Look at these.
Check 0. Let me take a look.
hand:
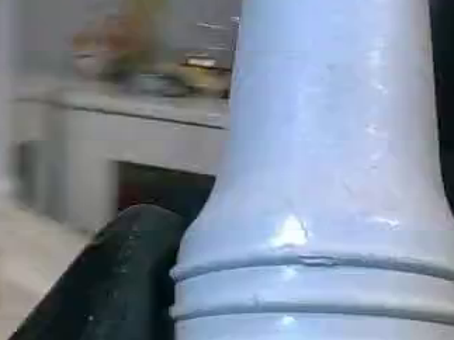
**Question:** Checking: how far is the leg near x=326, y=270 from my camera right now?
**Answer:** 71 millimetres.

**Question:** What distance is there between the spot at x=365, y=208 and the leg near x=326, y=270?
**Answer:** 10 millimetres.

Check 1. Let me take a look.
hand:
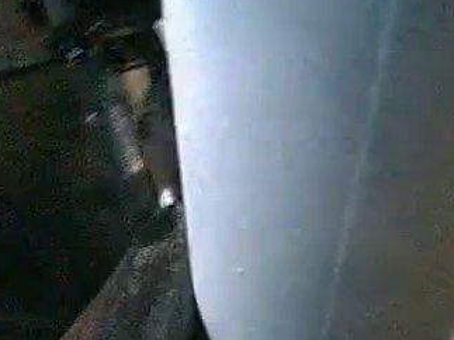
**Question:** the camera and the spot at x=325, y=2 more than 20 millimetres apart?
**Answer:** Yes.

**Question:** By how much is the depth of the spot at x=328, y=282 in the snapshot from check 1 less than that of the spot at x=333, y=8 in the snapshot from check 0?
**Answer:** 30 millimetres.

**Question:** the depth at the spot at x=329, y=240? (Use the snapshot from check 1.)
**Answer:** 55 millimetres.

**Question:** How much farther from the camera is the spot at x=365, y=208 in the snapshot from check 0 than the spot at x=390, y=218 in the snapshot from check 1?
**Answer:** 22 millimetres.

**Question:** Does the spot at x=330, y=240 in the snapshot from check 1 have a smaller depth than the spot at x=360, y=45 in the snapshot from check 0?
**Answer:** Yes.

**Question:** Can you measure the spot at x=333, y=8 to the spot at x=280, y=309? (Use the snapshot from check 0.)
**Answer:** 49 millimetres.

